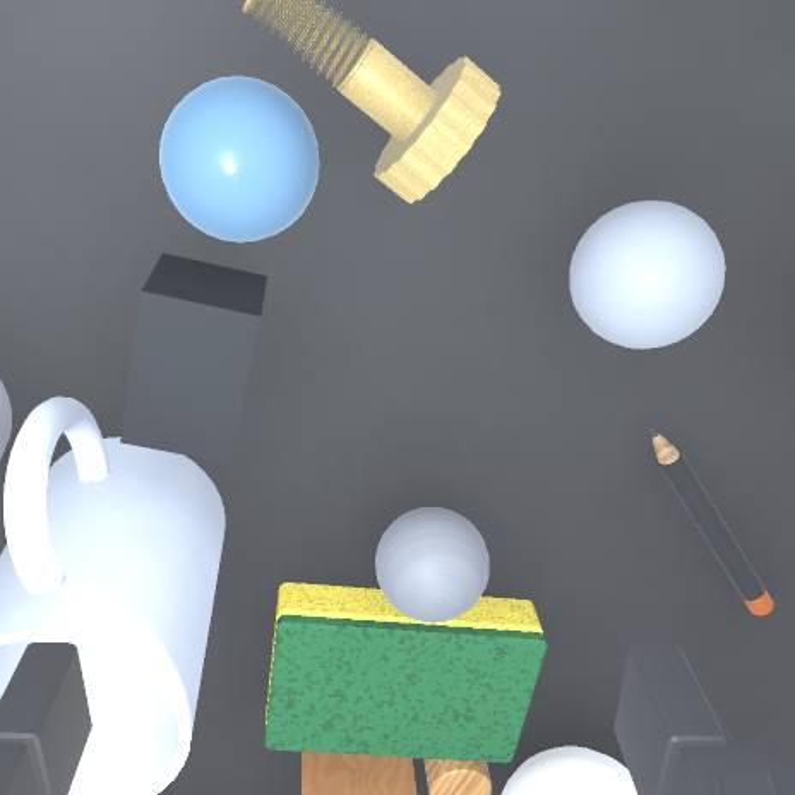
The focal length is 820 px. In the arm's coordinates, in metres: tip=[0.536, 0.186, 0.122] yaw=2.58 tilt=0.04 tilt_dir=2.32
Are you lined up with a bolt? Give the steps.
Bolt: pixel (391, 95)
Spot straight below the gripper: (333, 348)
Offset right in the image ≈ 0.015 m
Offset up in the image ≈ 0.081 m
Image right, in the arm's axes = (cos(yaw), sin(yaw)) = (cos(2.58), sin(2.58)) = (-0.846, 0.533)
Image up, in the arm's axes = (-sin(yaw), cos(yaw)) = (-0.533, -0.846)
Move = offset right × image right + offset up × image up = 0.015 × (-0.846, 0.533) + 0.081 × (-0.533, -0.846) = (-0.056, -0.061) m
New position = tip + move = (0.536, 0.186) + (-0.056, -0.061) = (0.480, 0.125) m
Distance to move = √((-0.056)² + (-0.061)²) = 0.083 m
Lined up (within 0.02 m)? 0.083 ≥ 0.02, so no
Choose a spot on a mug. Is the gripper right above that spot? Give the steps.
Mug: pixel (100, 595)
Spot straight below the gripper: (333, 348)
Offset right in the image ≈ -0.062 m
Offset up in the image ≈ -0.034 m
Image right, in the arm's axes = (cos(yaw), sin(yaw)) = (cos(2.58), sin(2.58)) = (-0.846, 0.533)
Image up, in the arm's axes = (-sin(yaw), cos(yaw)) = (-0.533, -0.846)
Move = offset right × image right + offset up × image up = -0.062 × (-0.846, 0.533) + (-0.034) × (-0.533, -0.846) = (0.071, -0.004) m
New position = tip + move = (0.536, 0.186) + (0.071, -0.004) = (0.607, 0.182) m
Distance to move = √(0.071² + (-0.004)²) = 0.071 m
Lined up (within 0.02 m)? 0.071 ≥ 0.02, so no
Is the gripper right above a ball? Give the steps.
Ball: pixel (432, 564)
Spot straight below the gripper: (333, 348)
Offset right in the image ≈ 0.031 m
Offset up in the image ≈ -0.062 m
Image right, in the arm's axes = (cos(yaw), sin(yaw)) = (cos(2.58), sin(2.58)) = (-0.846, 0.533)
Image up, in the arm's axes = (-sin(yaw), cos(yaw)) = (-0.533, -0.846)
Move = offset right × image right + offset up × image up = 0.031 × (-0.846, 0.533) + (-0.062) × (-0.533, -0.846) = (0.007, 0.069) m
New position = tip + move = (0.536, 0.186) + (0.007, 0.069) = (0.543, 0.255) m
Distance to move = √(0.007² + 0.069²) = 0.069 m
Lined up (within 0.02 m)? 0.069 ≥ 0.02, so no
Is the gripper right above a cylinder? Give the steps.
Cylinder: pixel (458, 783)
Spot straight below the gripper: (333, 348)
Offset right in the image ≈ 0.050 m
Offset up in the image ≈ -0.186 m
Image right, in the arm's axes = (cos(yaw), sin(yaw)) = (cos(2.58), sin(2.58)) = (-0.846, 0.533)
Image up, in the arm's axes = (-sin(yaw), cos(yaw)) = (-0.533, -0.846)
Move = offset right × image right + offset up × image up = 0.050 × (-0.846, 0.533) + (-0.186) × (-0.533, -0.846) = (0.057, 0.184) m
New position = tip + move = (0.536, 0.186) + (0.057, 0.184) = (0.593, 0.370) m
Distance to move = √(0.057² + 0.184²) = 0.193 m
Lined up (within 0.02 m)? 0.193 ≥ 0.02, so no
